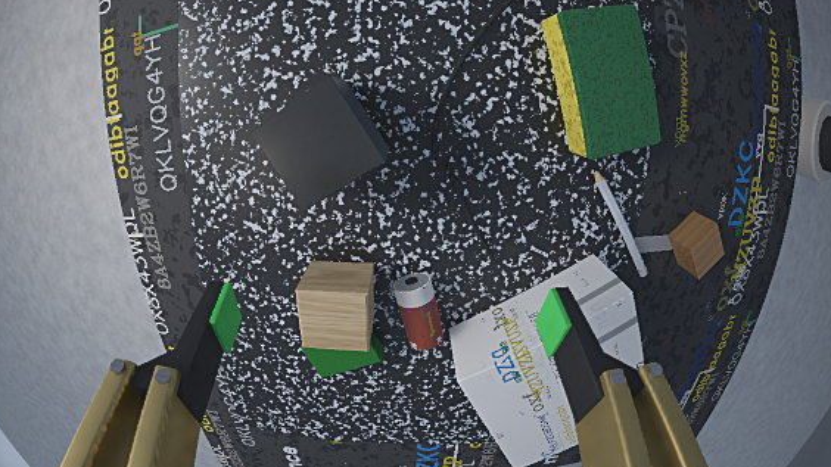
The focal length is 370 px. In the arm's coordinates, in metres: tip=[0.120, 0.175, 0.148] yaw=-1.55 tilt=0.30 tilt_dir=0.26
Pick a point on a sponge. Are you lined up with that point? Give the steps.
Sponge: at (603, 80)
Going straight down, the gripper lands at: (398, 195)
Offset right in the picture: about 0.118 m
Offset up in the picture: about 0.085 m
Picture right, in the arm's axes = (cos(yaw), sin(yaw)) = (cos(-1.55), sin(-1.55)) = (0.021, -1.000)
Picture up, in the arm's axes = (-sin(yaw), cos(yaw)) = (1.000, 0.021)
Move = offset right * picture right + offset up * picture up = 0.118 * (0.021, -1.000) + 0.085 * (1.000, 0.021) = (0.087, -0.116) m
Target = tip + move = (0.120, 0.175) + (0.087, -0.116) = (0.207, 0.059) m
Length of the move = sqrt(0.087^2 + (-0.116)^2) = 0.145 m
Lined up (within 0.02 m)? 0.145 >= 0.02, so no
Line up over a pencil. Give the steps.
Pencil: at (621, 223)
Going straight down, the gripper lands at: (398, 195)
Offset right in the picture: about 0.164 m
Offset up in the picture: about -0.009 m
Picture right, in the arm's axes = (cos(yaw), sin(yaw)) = (cos(-1.55), sin(-1.55)) = (0.021, -1.000)
Picture up, in the arm's axes = (-sin(yaw), cos(yaw)) = (1.000, 0.021)
Move = offset right * picture right + offset up * picture up = 0.164 * (0.021, -1.000) + (-0.009) * (1.000, 0.021) = (-0.006, -0.164) m
Target = tip + move = (0.120, 0.175) + (-0.006, -0.164) = (0.114, 0.011) m
Length of the move = sqrt((-0.006)^2 + (-0.164)^2) = 0.164 m
Lined up before the move (within 0.02 m)? 0.164 >= 0.02, so no
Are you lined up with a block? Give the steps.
Block: at (321, 142)
Going straight down, the gripper lands at: (398, 195)
Offset right in the picture: about -0.039 m
Offset up in the picture: about 0.040 m
Picture right, in the arm's axes = (cos(yaw), sin(yaw)) = (cos(-1.55), sin(-1.55)) = (0.021, -1.000)
Picture up, in the arm's axes = (-sin(yaw), cos(yaw)) = (1.000, 0.021)
Move = offset right * picture right + offset up * picture up = -0.039 * (0.021, -1.000) + 0.040 * (1.000, 0.021) = (0.039, 0.040) m
Target = tip + move = (0.120, 0.175) + (0.039, 0.040) = (0.159, 0.215) m
Length of the move = sqrt(0.039^2 + 0.040^2) = 0.056 m
Lined up (within 0.02 m)? 0.056 >= 0.02, so no
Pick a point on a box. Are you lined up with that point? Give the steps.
Box: at (520, 364)
Going straight down, the gripper lands at: (398, 195)
Offset right in the picture: about 0.082 m
Offset up in the picture: about -0.088 m
Picture right, in the arm's axes = (cos(yaw), sin(yaw)) = (cos(-1.55), sin(-1.55)) = (0.021, -1.000)
Picture up, in the arm's axes = (-sin(yaw), cos(yaw)) = (1.000, 0.021)
Move = offset right * picture right + offset up * picture up = 0.082 * (0.021, -1.000) + (-0.088) * (1.000, 0.021) = (-0.086, -0.084) m
Target = tip + move = (0.120, 0.175) + (-0.086, -0.084) = (0.034, 0.091) m
Length of the move = sqrt((-0.086)^2 + (-0.084)^2) = 0.120 m
Lined up (within 0.02 m)? 0.120 >= 0.02, so no
